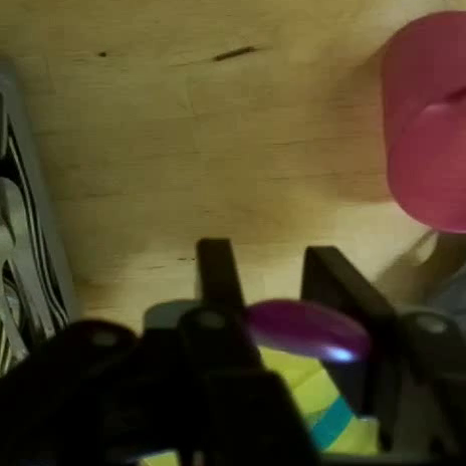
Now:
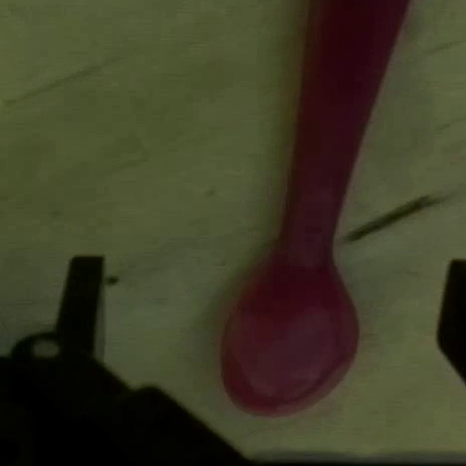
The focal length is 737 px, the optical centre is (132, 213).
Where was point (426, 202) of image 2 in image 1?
[251, 49]
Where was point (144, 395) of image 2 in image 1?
on the gripper
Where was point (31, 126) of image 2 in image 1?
out of view
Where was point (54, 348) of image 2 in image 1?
on the gripper
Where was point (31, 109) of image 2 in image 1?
out of view
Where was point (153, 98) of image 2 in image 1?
out of view
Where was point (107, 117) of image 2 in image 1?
out of view
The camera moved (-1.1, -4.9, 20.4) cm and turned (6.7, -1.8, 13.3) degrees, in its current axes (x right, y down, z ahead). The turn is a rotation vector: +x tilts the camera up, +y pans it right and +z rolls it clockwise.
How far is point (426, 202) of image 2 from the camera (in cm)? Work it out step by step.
In image 1: (251, 49)
Lens distortion: small
With the camera's turn undone = (251, 49) rotated by (-6.7, 1.8, -13.3) degrees = (241, 111)
Disparity in x = 241 - 426 = -185 px
Pixels from centre = 241 - 132 = 109 px
Depth = (focal length * move right - pixels from centre * move ahead) / disparity = (737 * (-1.1) - 109 * 20.4) / (-185) = (-810.7 - 2223.6) / (-185) = -3034.3 / (-185) = 16.4 cm
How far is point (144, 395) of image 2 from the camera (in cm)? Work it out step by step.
In image 1: it moves with the camera, so can't triangulate
Depth ~ 9.8 cm
